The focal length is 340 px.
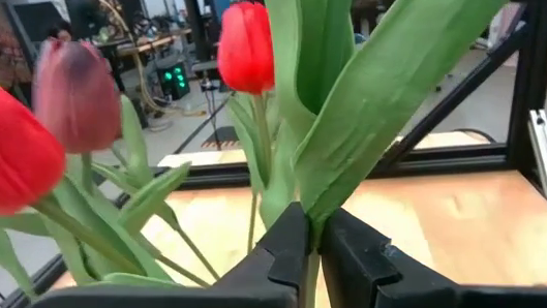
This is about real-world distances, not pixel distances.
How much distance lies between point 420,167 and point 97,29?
14.685 ft

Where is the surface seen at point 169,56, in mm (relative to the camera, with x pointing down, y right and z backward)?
(-1485, -1586, -5177)

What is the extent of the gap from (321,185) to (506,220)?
48.8cm

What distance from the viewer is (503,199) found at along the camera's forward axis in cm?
49.9

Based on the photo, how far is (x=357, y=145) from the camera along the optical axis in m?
0.085

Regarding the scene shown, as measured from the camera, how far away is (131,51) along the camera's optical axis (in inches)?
178.43

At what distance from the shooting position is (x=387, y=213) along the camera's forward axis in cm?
52.1

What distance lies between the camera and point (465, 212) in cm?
49.0

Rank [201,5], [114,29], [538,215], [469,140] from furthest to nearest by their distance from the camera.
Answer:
[114,29] > [201,5] > [469,140] > [538,215]

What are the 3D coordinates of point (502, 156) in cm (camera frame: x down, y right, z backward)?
(0.4, 40.2, -57.4)

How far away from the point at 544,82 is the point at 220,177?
1.890 ft

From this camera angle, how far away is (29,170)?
3.75 inches

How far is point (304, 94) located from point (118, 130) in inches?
3.71

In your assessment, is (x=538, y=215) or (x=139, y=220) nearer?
(x=139, y=220)

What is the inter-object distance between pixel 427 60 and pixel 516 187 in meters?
0.574

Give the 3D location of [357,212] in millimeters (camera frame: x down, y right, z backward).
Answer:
(95, 136, -538)

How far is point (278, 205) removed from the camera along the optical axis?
167 mm

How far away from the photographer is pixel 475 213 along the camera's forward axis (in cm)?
48.4

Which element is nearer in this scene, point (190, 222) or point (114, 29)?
point (190, 222)

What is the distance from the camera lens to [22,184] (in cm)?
9.4

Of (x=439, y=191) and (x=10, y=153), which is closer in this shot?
(x=10, y=153)

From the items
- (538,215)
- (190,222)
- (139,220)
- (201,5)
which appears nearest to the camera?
(139,220)
